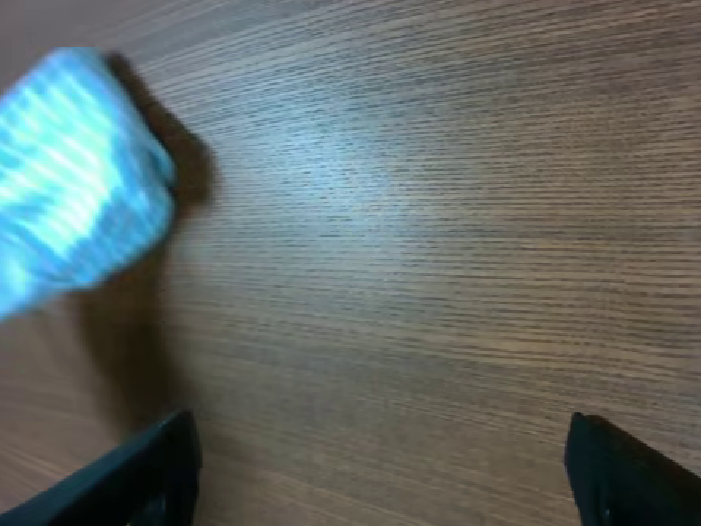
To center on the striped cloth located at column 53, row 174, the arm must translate left.
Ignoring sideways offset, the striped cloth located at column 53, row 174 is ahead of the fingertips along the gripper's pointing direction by 17.4 cm.
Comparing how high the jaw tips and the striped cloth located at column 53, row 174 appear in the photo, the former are lower.
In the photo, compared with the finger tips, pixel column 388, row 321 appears higher.
